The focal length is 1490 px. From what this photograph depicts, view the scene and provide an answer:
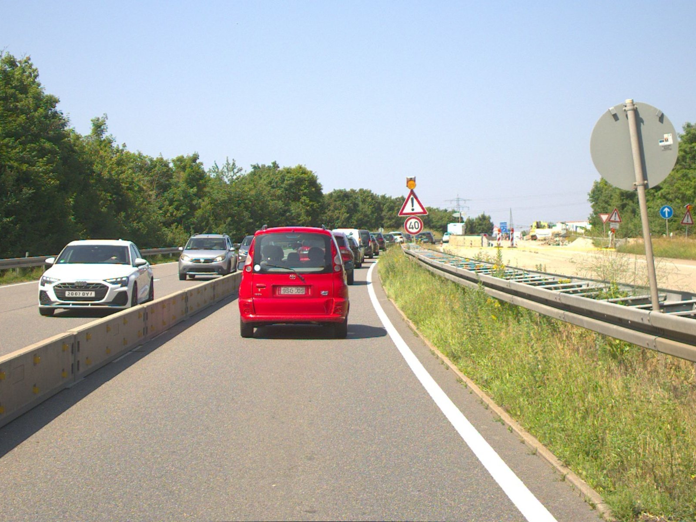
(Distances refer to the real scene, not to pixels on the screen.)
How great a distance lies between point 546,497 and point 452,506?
0.67m

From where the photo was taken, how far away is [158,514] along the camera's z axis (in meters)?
8.20

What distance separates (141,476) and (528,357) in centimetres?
689

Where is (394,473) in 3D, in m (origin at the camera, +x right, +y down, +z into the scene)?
(0.30, 1.37, 9.67)

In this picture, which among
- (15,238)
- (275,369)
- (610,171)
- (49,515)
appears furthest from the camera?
(15,238)

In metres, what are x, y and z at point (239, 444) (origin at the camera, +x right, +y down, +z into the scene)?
(-0.80, 1.35, 10.97)

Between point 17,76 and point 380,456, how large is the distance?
54534 mm

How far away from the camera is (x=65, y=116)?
233ft

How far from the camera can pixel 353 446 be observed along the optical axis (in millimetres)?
10947

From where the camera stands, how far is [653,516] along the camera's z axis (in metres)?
7.91

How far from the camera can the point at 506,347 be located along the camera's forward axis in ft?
54.7

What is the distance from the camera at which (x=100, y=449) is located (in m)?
10.6

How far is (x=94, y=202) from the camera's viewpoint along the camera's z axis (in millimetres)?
73563

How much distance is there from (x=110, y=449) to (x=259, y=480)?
5.41ft

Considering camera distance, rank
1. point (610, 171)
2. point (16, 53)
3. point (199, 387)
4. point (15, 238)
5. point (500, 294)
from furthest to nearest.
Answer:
point (16, 53), point (15, 238), point (500, 294), point (199, 387), point (610, 171)

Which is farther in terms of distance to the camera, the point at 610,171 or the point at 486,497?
the point at 610,171

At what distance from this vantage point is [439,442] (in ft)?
36.8

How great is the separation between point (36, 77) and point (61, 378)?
50496 mm

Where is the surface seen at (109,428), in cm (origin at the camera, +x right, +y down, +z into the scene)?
(-188, 131, 1174)

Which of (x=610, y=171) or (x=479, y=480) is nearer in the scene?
(x=479, y=480)

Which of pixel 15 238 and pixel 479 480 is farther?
pixel 15 238

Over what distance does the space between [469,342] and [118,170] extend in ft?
198

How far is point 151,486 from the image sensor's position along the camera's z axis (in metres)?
9.18
